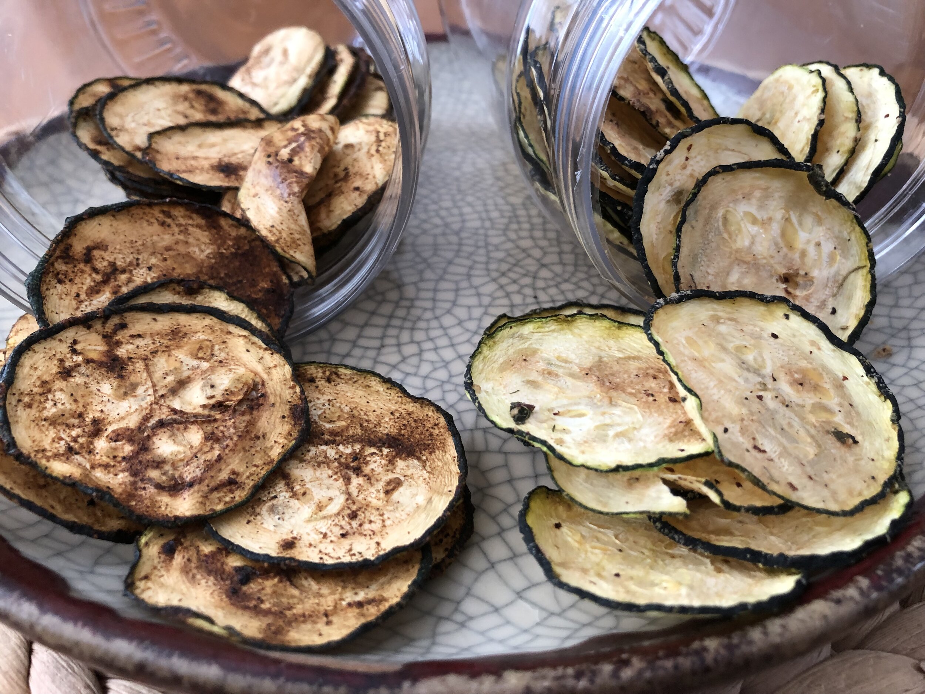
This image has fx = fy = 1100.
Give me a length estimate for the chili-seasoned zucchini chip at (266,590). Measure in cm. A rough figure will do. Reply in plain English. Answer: The physical length of the chili-seasoned zucchini chip at (266,590) comes to roughly 4 centimetres.
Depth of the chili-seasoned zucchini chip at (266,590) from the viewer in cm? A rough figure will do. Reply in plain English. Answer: The chili-seasoned zucchini chip at (266,590) lies at roughly 17 centimetres from the camera.
